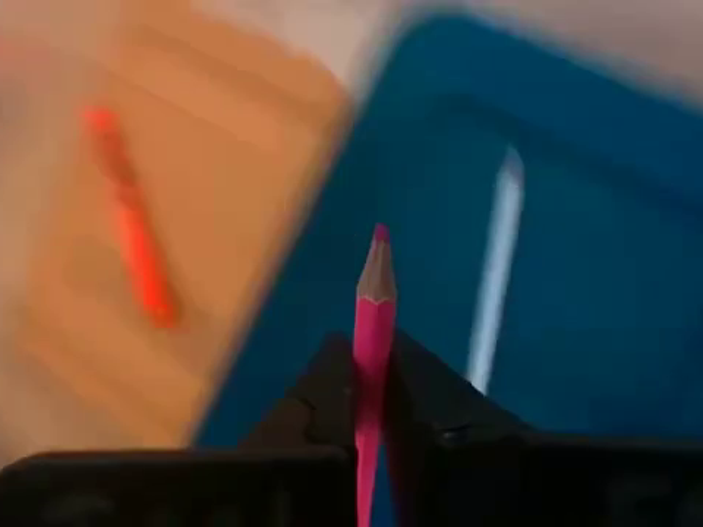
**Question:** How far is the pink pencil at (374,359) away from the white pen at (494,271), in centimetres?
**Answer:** Close to 15.0 centimetres.

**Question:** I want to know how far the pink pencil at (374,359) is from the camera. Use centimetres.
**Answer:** Maybe 8.7 centimetres.

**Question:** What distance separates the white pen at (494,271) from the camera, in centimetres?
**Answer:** About 22.3 centimetres from the camera.

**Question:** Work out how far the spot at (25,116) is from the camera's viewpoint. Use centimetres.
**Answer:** Looks like 27.4 centimetres.

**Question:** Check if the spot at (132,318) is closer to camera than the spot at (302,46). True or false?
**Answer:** false

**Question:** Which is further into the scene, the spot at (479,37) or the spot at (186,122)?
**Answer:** I think the spot at (186,122).

